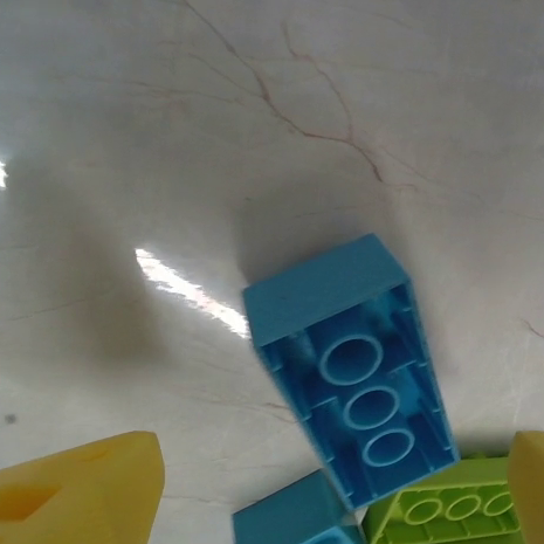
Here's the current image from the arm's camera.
> Is the breadth of the loose blue brick at 356,386 smaller than 0.014 meters? Reply YES or NO.
NO
> how far is the smaller blue brick at 297,527 from the green brick at 449,515 in real life
Approx. 0.057 meters
> Need the farther of the smaller blue brick at 297,527 and the loose blue brick at 356,386 from the camera.
The smaller blue brick
